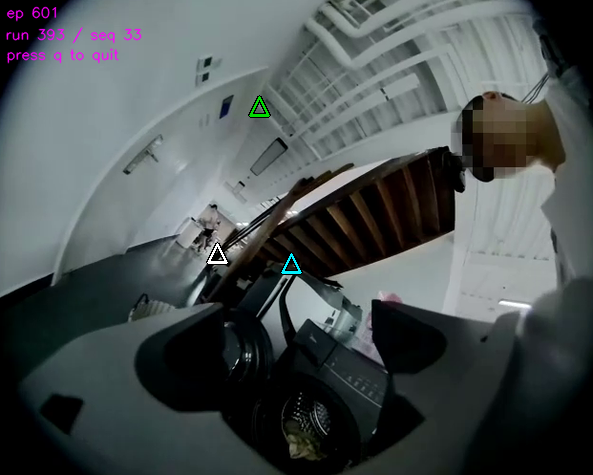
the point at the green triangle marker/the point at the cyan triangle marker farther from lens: the point at the cyan triangle marker
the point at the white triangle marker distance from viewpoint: 320 cm
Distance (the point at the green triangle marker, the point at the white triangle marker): 306 cm
